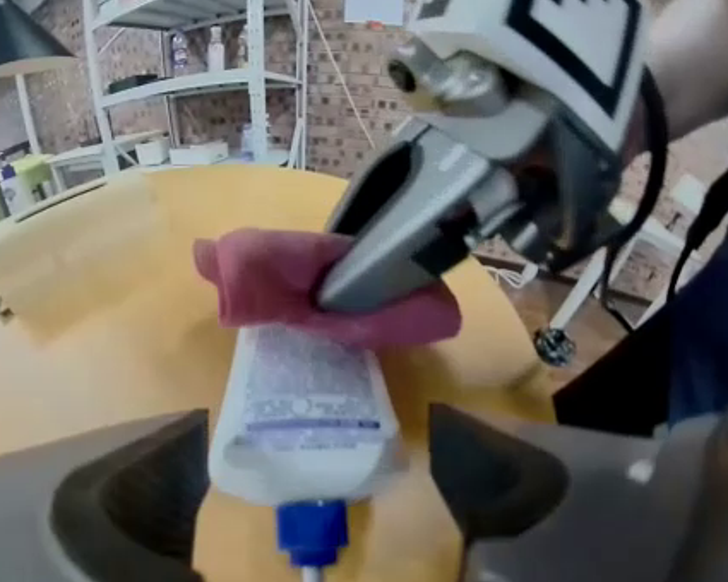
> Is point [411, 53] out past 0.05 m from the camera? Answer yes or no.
Yes.
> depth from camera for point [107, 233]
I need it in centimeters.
20.7 cm.
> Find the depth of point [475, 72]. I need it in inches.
3.5 in.
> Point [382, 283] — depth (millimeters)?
126 mm.
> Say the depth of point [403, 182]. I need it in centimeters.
14.8 cm.
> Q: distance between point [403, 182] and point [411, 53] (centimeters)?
7.0 cm.
